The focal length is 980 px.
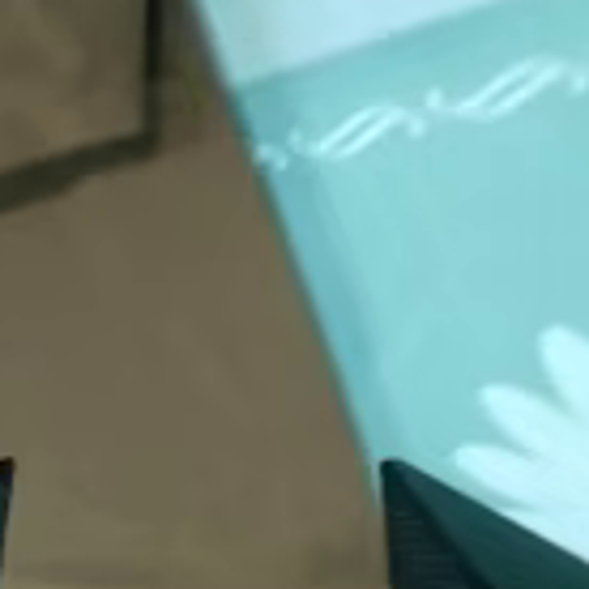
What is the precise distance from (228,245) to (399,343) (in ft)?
0.175

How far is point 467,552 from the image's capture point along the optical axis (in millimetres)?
155

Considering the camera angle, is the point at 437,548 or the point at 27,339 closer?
the point at 437,548

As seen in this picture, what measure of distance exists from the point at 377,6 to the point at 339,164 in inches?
1.57

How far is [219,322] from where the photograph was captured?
0.282 meters

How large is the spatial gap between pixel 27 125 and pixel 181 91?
5.1cm

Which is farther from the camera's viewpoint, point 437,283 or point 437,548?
point 437,283

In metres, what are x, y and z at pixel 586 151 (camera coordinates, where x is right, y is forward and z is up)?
(0.064, 0.225, 0.032)

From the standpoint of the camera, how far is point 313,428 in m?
0.288

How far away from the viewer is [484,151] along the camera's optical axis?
0.765 feet

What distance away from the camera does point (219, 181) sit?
0.862 feet

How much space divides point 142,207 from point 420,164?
8.1 centimetres

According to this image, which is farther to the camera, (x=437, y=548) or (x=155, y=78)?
(x=155, y=78)

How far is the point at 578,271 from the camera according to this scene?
0.776 ft

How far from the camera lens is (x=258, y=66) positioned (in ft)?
0.808

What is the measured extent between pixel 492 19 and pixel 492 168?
34 mm

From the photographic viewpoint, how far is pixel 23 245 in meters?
0.292

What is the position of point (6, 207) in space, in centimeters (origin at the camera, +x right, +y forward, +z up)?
(-8.7, 28.8, 2.6)

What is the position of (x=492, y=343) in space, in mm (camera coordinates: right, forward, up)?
(49, 253, -12)

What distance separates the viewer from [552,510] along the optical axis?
26.5 centimetres

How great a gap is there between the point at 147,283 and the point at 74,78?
6.2 cm
